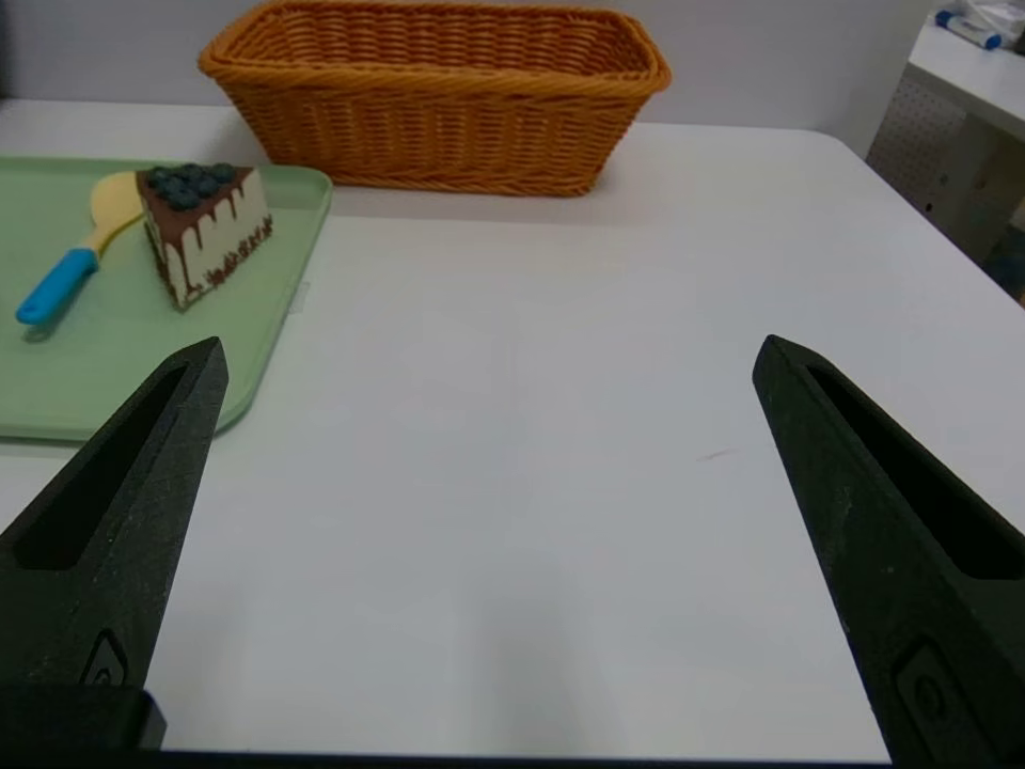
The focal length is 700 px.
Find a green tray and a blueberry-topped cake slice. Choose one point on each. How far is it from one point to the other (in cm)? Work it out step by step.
Green tray: pixel (8, 382), depth ≈ 31.4 cm
Blueberry-topped cake slice: pixel (206, 215), depth ≈ 35.6 cm
Gap across the image ≈ 11.6 cm
Depth gap = 35.6 − 31.4 = 4.2 cm
Straight-line distance = √(gap across the image² + depth gap²) = √(11.6² + 4.2²) = 12.3 cm
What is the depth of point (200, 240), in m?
0.35
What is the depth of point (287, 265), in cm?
39.7
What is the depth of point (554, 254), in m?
0.42
